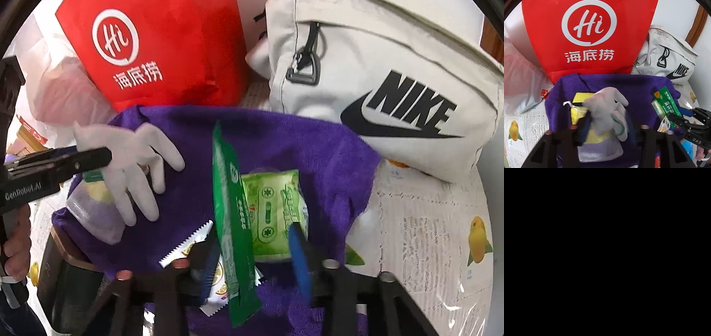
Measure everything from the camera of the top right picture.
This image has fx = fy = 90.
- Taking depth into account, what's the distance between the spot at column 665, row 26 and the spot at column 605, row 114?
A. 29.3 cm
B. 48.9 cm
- A. 29.3 cm
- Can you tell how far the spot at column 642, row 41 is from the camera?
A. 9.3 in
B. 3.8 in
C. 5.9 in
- C. 5.9 in
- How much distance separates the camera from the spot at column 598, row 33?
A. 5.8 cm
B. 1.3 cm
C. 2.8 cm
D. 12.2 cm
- D. 12.2 cm
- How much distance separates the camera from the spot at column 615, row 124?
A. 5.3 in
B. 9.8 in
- A. 5.3 in
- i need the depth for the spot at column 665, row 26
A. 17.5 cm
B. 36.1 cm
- A. 17.5 cm
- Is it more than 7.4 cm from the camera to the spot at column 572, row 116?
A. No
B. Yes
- B. Yes
